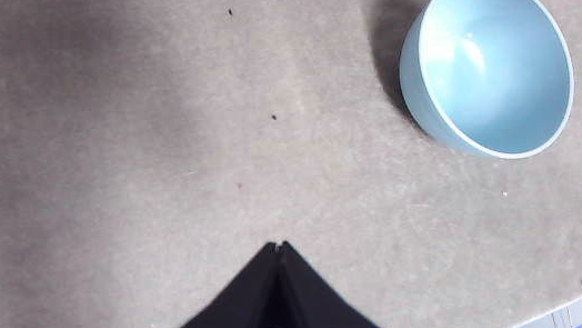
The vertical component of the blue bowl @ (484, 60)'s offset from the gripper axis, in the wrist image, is 0.007m up.
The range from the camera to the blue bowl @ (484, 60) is 0.371m.
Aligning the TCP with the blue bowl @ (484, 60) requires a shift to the right.
